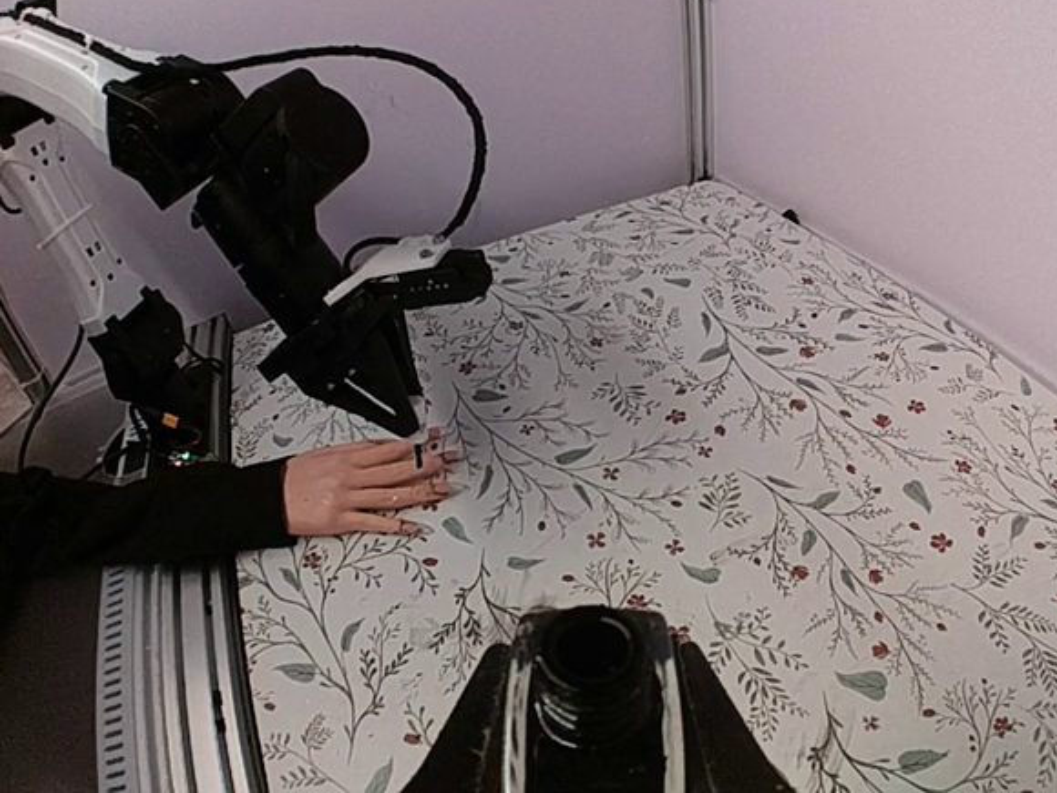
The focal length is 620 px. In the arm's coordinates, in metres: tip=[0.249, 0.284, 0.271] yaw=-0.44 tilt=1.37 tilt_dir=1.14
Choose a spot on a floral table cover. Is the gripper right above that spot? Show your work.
Floral table cover: pixel (715, 423)
Going straight down, the gripper lands at: (592, 669)
Error right in the picture ≈ 0.085 m
Error up in the picture ≈ 0.319 m
Picture right, in the arm's axes = (cos(yaw), sin(yaw)) = (cos(-0.44), sin(-0.44)) = (0.905, -0.426)
Picture up, in the arm's axes = (-sin(yaw), cos(yaw)) = (0.426, 0.905)
Move = error right × picture right + error up × picture up = 0.085 × (0.905, -0.426) + 0.319 × (0.426, 0.905) = (0.213, 0.252) m
Target = tip + move = (0.249, 0.284) + (0.213, 0.252) = (0.462, 0.536) m
Distance to move = √(0.213² + 0.252²) = 0.330 m
Lined up (within 0.02 m)? 0.330 ≥ 0.02, so no
